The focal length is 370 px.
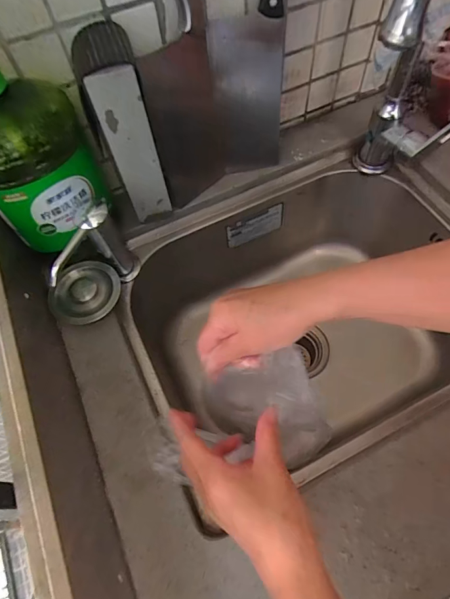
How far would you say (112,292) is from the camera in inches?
17.89

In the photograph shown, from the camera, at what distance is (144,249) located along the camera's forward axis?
1.740ft

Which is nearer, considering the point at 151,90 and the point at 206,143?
the point at 151,90

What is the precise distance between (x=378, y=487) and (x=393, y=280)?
7.92 inches

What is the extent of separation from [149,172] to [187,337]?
1.024ft

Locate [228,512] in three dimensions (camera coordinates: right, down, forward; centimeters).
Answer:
(0.3, 15.0, 26.4)

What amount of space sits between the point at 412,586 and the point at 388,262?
0.27 metres

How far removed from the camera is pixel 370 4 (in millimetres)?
478

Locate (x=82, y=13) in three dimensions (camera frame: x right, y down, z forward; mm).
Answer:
(-132, -264, 346)

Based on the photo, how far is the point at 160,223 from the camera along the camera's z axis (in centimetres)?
51.7

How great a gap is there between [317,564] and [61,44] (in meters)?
0.48

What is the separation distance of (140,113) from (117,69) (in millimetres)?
47

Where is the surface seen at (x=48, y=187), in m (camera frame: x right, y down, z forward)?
(-0.177, -0.112, 0.374)

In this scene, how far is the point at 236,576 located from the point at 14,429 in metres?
0.22

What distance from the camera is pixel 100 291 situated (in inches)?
17.66

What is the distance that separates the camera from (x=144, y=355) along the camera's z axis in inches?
17.75

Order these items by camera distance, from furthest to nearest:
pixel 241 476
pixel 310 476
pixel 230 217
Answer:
1. pixel 230 217
2. pixel 310 476
3. pixel 241 476

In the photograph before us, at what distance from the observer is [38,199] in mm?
373

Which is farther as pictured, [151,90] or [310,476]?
[151,90]

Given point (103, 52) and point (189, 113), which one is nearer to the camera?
point (103, 52)

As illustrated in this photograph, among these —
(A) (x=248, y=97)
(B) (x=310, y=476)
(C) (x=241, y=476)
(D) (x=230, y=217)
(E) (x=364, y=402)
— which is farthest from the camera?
(E) (x=364, y=402)

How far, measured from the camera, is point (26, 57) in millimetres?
353

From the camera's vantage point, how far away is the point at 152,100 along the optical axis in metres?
0.43
